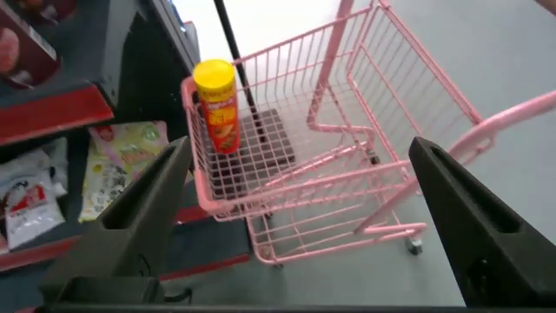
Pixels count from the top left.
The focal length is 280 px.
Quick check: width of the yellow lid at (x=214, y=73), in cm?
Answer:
Roughly 6.6 centimeters
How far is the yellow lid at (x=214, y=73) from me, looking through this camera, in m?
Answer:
Roughly 0.464 meters
